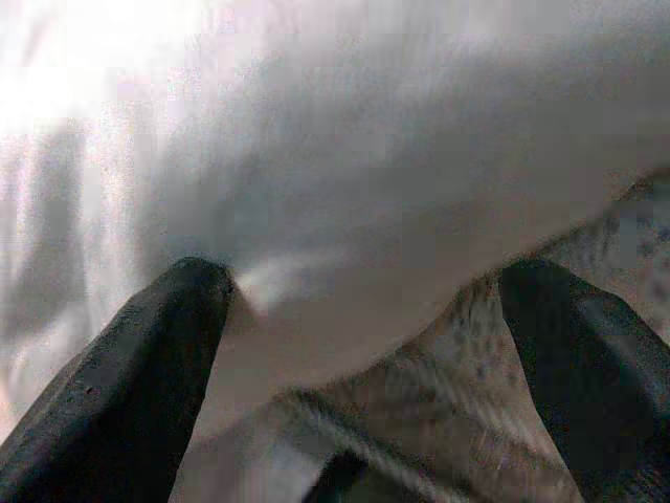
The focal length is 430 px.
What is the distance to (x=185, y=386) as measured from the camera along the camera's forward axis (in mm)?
76

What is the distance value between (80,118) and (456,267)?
0.305ft

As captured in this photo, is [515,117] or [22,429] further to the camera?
[515,117]

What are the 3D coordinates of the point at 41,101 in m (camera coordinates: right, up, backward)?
(-0.069, 0.035, -0.099)

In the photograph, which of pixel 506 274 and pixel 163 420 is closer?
pixel 163 420

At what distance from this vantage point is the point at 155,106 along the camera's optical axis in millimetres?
85

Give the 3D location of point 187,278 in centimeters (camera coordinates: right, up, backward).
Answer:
(-2.8, -0.6, -8.1)

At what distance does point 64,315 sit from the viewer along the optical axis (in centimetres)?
10.9

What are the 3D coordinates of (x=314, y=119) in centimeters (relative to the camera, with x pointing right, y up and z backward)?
(-0.4, 2.3, -7.6)

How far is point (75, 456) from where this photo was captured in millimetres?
52

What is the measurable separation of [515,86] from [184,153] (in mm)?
62

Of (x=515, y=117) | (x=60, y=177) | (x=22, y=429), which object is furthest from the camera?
(x=60, y=177)

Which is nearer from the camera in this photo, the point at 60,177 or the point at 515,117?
the point at 515,117

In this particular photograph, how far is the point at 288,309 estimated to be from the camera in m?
0.100

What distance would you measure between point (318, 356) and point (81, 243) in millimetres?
68

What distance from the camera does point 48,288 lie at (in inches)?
4.30

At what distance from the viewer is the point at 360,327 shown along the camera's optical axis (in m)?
0.114

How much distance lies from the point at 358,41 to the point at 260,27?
0.057 ft

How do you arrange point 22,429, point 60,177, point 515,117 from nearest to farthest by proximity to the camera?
point 22,429, point 515,117, point 60,177

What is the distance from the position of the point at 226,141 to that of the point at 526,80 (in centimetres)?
5.4

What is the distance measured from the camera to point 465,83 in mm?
72

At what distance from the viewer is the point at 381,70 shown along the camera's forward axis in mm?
72
